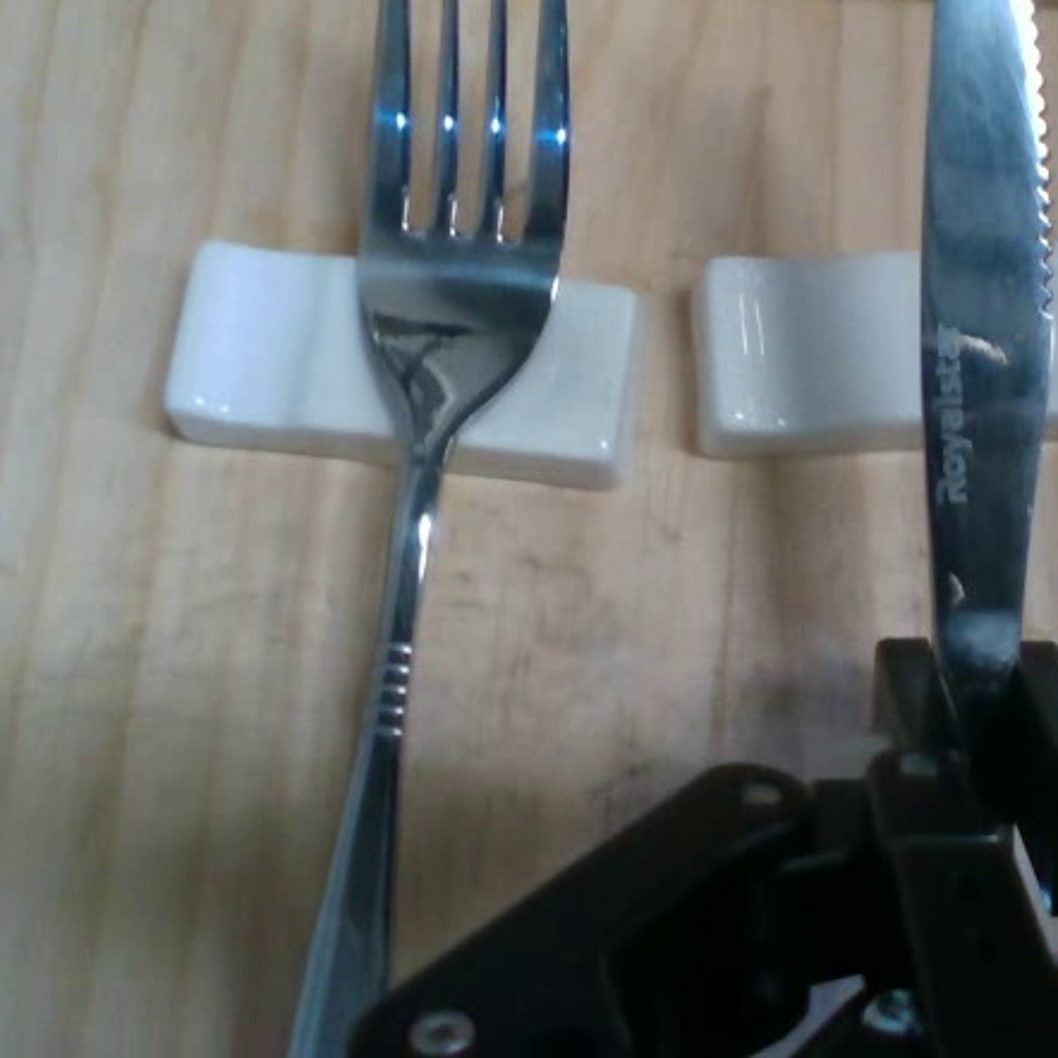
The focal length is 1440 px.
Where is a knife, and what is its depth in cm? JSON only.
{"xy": [987, 326], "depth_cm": 16.2}
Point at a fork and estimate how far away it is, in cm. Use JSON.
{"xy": [455, 302], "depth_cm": 23.7}
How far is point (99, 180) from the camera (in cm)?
26.4
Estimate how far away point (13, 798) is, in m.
0.23
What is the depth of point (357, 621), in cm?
24.4
